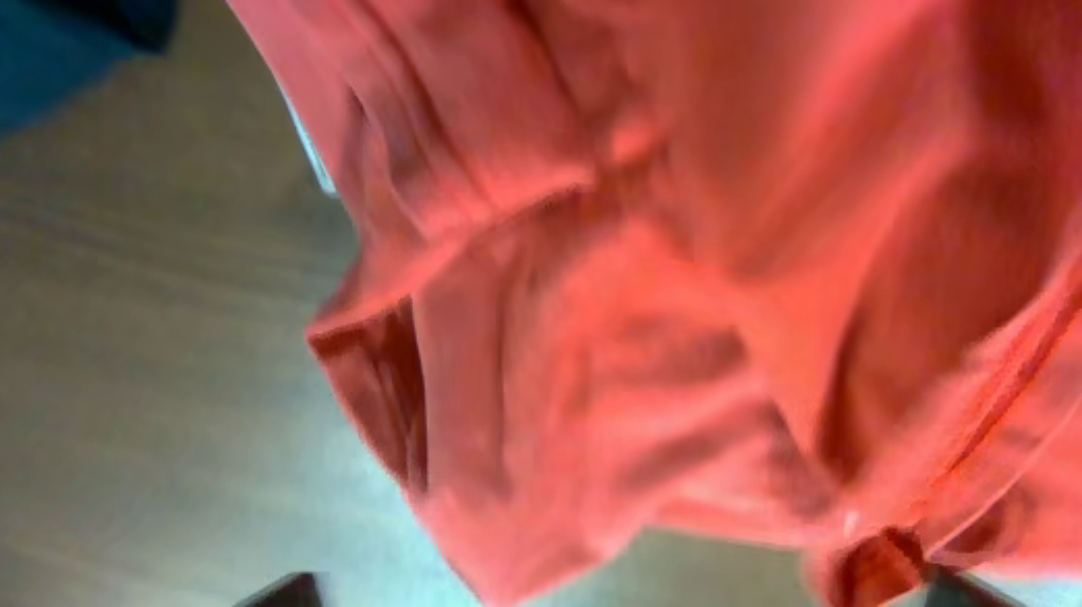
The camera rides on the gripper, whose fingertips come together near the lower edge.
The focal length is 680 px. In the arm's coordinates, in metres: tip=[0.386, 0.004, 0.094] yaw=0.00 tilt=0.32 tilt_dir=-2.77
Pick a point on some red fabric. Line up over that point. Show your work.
Red fabric: pixel (819, 284)
Spot straight below the gripper: (733, 326)
Error right in the picture ≈ 0.018 m
Error up in the picture ≈ 0.018 m
Picture right, in the arm's axes = (cos(yaw), sin(yaw)) = (cos(0.00), sin(0.00)) = (1.000, 0.000)
Picture up, in the arm's axes = (-sin(yaw), cos(yaw)) = (0.000, 1.000)
Move = error right × picture right + error up × picture up = 0.018 × (1.000, 0.000) + 0.018 × (0.000, 1.000) = (0.018, 0.018) m
New position = tip + move = (0.386, 0.004) + (0.018, 0.018) = (0.404, 0.022) m
Length of the move = √(0.018² + 0.018²) = 0.025 m
Lined up before moving (within 0.02 m)? 0.025 ≥ 0.02, so no
